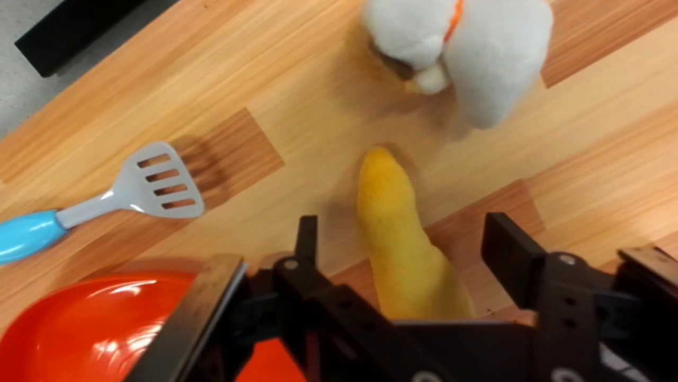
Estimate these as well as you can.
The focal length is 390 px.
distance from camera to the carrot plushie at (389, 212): 6.5 in
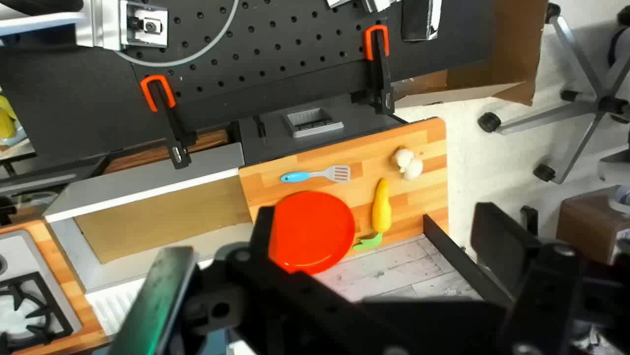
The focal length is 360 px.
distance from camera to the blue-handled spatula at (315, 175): 26.4 in
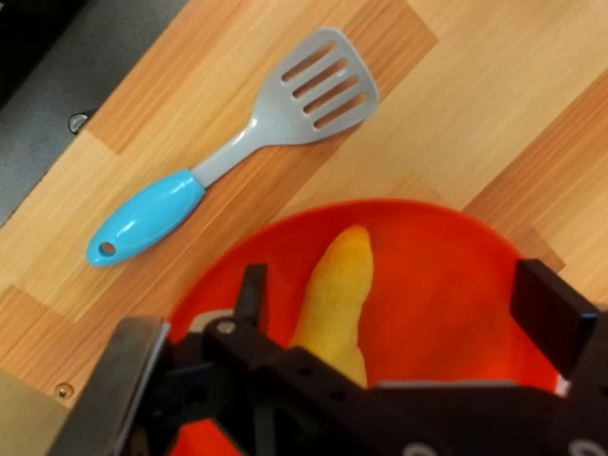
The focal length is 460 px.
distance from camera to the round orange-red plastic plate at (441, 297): 8.4 in
